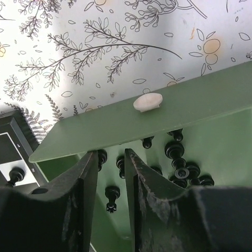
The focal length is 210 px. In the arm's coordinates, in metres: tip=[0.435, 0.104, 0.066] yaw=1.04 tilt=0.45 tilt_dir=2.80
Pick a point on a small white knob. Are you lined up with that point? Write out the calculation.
Small white knob: pixel (147, 102)
Where the gripper would land: (115, 124)
Error right in the picture: about 0.026 m
Error up in the picture: about 0.035 m
Picture right, in the arm's axes = (cos(yaw), sin(yaw)) = (cos(1.04), sin(1.04)) = (0.506, 0.862)
Picture up, in the arm's axes = (-sin(yaw), cos(yaw)) = (-0.862, 0.506)
Move = error right * picture right + error up * picture up = 0.026 * (0.506, 0.862) + 0.035 * (-0.862, 0.506) = (-0.017, 0.040) m
Target = tip + move = (0.435, 0.104) + (-0.017, 0.040) = (0.418, 0.144) m
Distance to move = sqrt((-0.017)^2 + 0.040^2) = 0.043 m
Lined up (within 0.02 m)? 0.043 >= 0.02, so no
